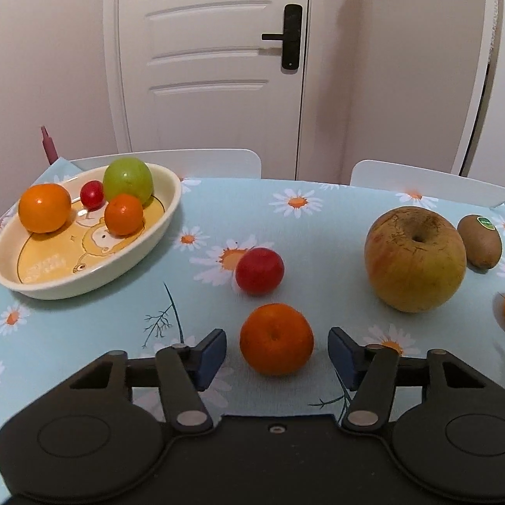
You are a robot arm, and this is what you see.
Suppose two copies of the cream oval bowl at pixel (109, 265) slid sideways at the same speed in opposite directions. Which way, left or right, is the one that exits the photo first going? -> left
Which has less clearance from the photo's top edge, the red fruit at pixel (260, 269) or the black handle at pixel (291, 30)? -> the black handle
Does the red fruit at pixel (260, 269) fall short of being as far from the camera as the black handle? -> yes
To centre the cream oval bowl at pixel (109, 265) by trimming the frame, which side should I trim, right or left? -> right
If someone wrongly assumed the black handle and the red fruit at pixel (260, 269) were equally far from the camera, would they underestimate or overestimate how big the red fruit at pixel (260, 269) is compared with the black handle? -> overestimate
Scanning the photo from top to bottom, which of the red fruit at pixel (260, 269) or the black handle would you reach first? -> the black handle
